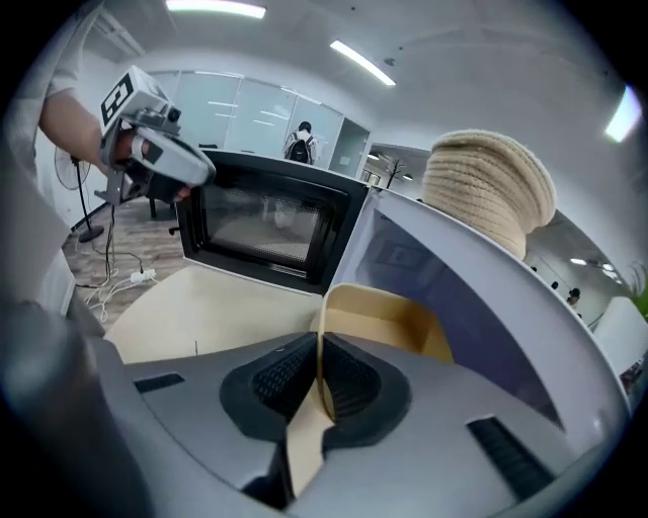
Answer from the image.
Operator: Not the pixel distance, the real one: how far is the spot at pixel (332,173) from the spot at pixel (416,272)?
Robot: 30.2 cm
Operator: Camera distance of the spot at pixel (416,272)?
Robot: 34.0 cm
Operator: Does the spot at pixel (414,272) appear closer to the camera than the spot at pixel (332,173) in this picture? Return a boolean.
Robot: false
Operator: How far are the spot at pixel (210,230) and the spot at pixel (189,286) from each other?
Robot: 12.7 cm
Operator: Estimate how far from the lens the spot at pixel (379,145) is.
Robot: 338.7 cm
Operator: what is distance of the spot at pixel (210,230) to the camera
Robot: 27.0 cm
